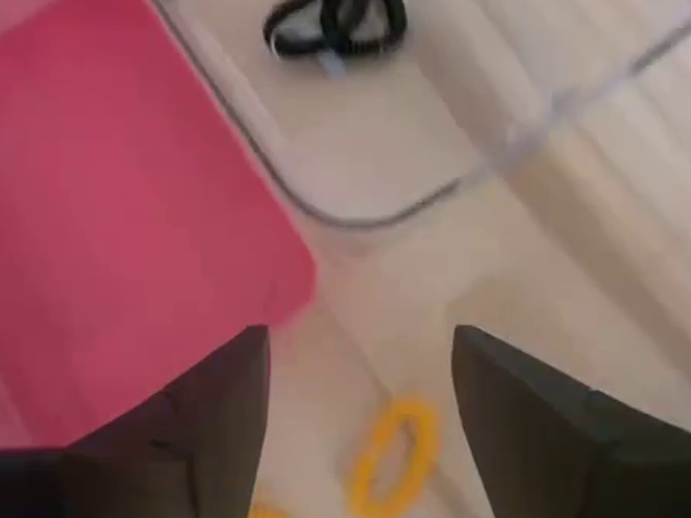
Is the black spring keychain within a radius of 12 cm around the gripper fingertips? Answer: No
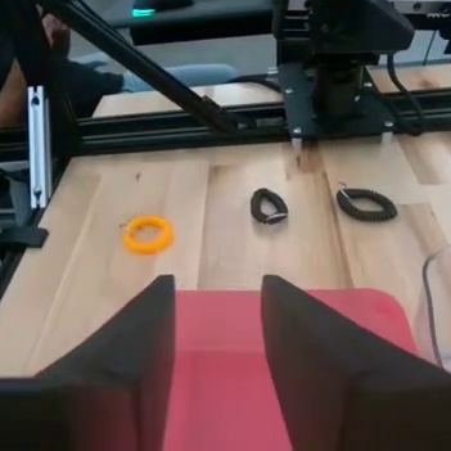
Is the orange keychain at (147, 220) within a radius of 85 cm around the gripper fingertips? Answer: Yes
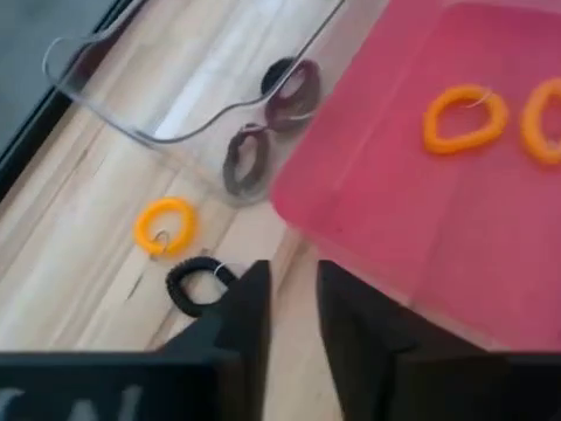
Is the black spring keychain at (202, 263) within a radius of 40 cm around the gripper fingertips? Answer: Yes
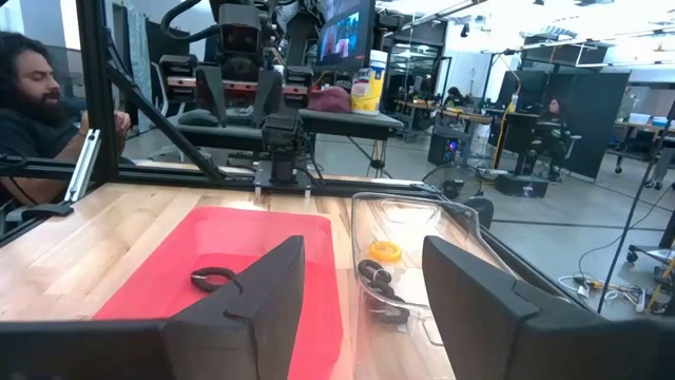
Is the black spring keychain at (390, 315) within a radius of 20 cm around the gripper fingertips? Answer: No
